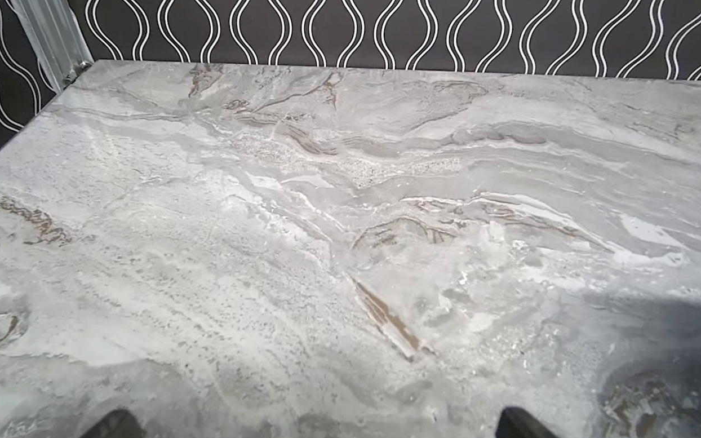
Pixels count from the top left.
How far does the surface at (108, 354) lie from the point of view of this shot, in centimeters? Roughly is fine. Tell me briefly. The distance between the lens and the surface at (108, 354) is 17cm.
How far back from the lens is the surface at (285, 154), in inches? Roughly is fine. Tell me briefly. The z-distance from the camera to the surface at (285, 154) is 12in.
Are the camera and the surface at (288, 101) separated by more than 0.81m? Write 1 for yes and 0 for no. 0
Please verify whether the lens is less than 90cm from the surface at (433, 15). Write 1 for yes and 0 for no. 1
